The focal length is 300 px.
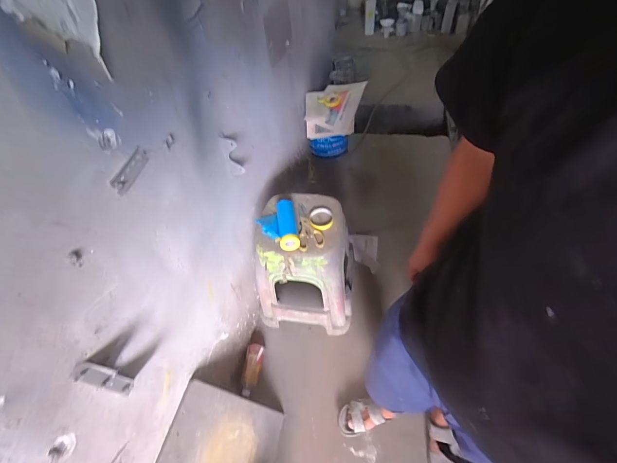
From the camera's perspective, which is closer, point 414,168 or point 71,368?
point 71,368

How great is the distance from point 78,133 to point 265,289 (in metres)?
0.787

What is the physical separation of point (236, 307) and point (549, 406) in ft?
3.628

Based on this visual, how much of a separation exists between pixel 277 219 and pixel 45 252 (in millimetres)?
689

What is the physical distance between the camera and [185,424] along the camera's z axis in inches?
32.53

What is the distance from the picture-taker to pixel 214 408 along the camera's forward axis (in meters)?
0.922

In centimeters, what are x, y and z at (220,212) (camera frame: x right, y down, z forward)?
(-31.4, -6.8, 107.6)

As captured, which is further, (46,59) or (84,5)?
(84,5)

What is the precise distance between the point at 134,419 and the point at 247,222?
0.743m

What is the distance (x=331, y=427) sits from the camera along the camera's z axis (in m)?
1.140

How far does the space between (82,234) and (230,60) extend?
95.6 centimetres

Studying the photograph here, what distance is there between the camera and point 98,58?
503 millimetres

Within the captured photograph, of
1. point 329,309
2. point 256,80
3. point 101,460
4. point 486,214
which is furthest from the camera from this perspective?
point 256,80

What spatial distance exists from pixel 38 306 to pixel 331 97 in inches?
77.33

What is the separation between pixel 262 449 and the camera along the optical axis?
102.6 centimetres

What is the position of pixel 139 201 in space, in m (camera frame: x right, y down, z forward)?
(-0.352, -0.062, 0.630)

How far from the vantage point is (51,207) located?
44.9 centimetres

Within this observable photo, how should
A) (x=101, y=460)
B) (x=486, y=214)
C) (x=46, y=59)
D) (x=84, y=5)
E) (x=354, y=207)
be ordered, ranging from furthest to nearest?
(x=354, y=207), (x=101, y=460), (x=84, y=5), (x=46, y=59), (x=486, y=214)

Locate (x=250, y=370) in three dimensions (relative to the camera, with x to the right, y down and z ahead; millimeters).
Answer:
(-232, 560, 1217)

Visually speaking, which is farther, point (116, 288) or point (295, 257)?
point (295, 257)

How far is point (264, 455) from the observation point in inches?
40.49

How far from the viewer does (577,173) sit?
0.534 feet

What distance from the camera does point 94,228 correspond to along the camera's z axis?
51.5 cm
